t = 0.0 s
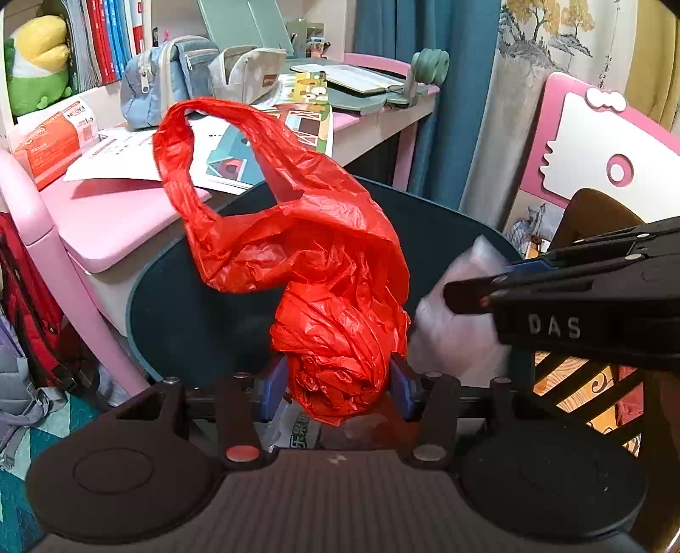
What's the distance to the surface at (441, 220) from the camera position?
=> 252 mm
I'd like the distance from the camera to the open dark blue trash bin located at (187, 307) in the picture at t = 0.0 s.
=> 204 mm
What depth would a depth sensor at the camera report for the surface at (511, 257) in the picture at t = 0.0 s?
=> 216 mm
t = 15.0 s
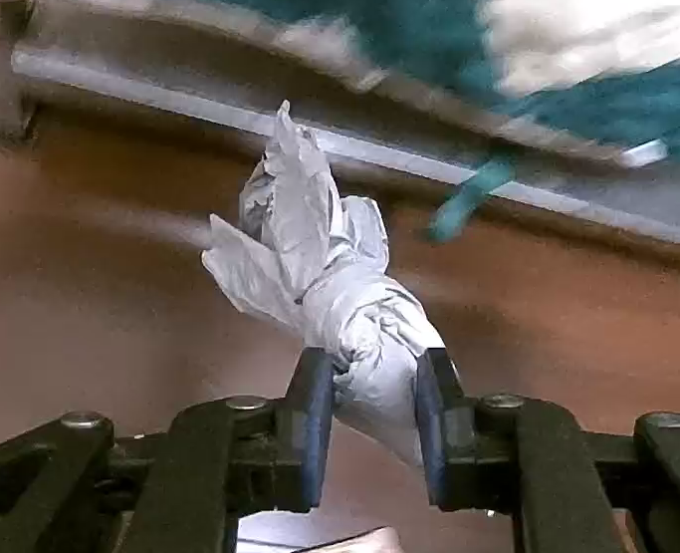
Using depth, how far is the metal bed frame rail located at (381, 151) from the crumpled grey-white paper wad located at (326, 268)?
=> 245 mm
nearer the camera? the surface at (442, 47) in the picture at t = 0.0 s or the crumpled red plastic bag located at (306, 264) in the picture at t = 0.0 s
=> the crumpled red plastic bag located at (306, 264) in the picture at t = 0.0 s
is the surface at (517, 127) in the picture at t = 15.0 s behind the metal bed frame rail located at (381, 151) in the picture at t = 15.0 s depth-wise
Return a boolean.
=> false
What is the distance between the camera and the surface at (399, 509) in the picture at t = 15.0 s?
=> 453 mm
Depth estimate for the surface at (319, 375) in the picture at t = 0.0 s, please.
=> 137 mm
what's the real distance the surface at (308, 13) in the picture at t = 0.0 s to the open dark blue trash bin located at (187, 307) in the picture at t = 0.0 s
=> 1228 mm
